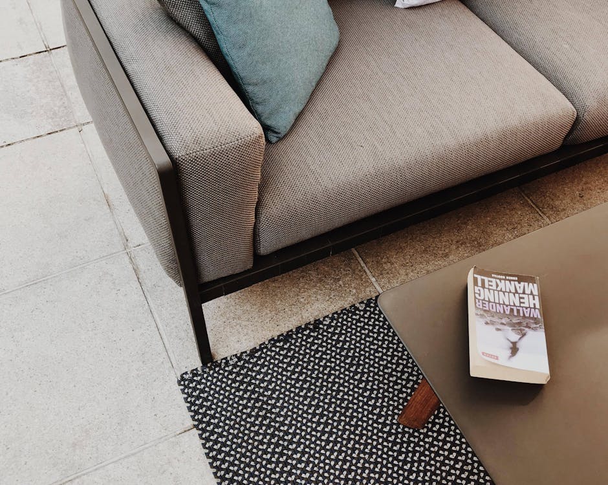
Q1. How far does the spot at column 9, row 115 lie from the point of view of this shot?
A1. From the viewpoint of this photo, the spot at column 9, row 115 is 6.8 ft away.

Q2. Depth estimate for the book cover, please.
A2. Seen from the camera, the book cover lies at a depth of 4.5 ft.

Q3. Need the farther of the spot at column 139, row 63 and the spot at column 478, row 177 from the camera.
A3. Of the spot at column 139, row 63 and the spot at column 478, row 177, the one sitting further away is the spot at column 478, row 177.

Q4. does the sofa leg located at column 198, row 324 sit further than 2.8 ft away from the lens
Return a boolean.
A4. True

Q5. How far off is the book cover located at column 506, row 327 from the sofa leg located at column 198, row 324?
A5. The sofa leg located at column 198, row 324 and the book cover located at column 506, row 327 sit about 1.8 ft from each other.

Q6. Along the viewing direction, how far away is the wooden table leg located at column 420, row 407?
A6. The range from the camera to the wooden table leg located at column 420, row 407 is 5.1 ft.

